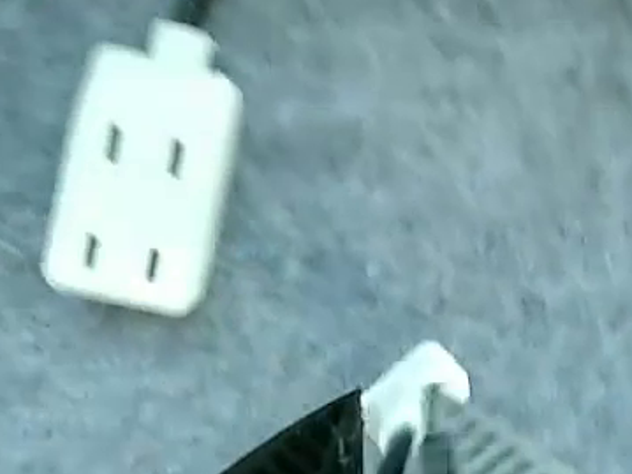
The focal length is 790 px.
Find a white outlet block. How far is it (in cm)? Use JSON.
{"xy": [138, 171], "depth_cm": 15.4}
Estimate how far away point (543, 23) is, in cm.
16.9
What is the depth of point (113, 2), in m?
0.165
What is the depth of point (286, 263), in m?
0.179
